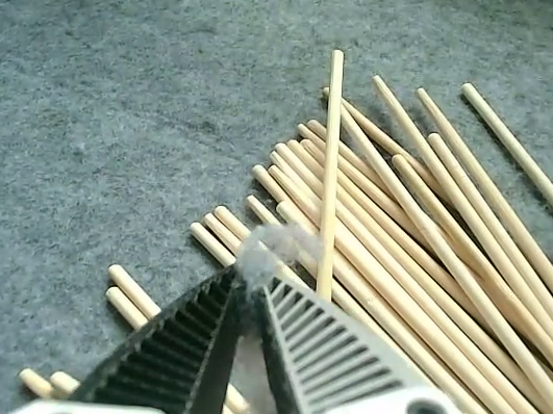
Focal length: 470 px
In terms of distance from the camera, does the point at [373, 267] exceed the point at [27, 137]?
no
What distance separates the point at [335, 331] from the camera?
4.0in
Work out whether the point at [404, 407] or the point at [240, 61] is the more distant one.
the point at [240, 61]
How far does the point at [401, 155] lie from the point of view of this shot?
8.3in
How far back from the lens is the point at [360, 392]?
3.3in
